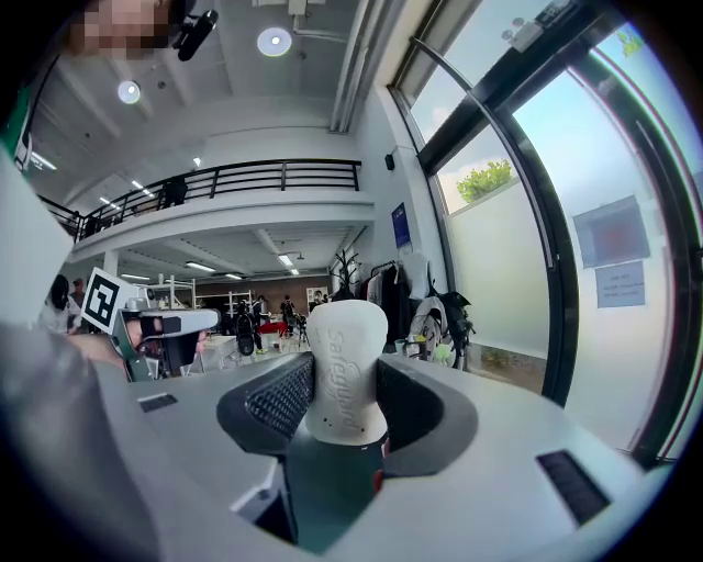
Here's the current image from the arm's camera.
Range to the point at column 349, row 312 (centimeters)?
10.5 centimeters.
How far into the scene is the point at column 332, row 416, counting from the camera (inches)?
3.8 inches.
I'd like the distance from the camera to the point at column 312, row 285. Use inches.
230.7 inches.
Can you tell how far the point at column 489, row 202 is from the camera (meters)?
1.036 meters.
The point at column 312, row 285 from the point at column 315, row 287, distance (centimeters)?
12.6 centimeters.
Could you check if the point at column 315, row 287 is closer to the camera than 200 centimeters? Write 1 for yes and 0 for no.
0
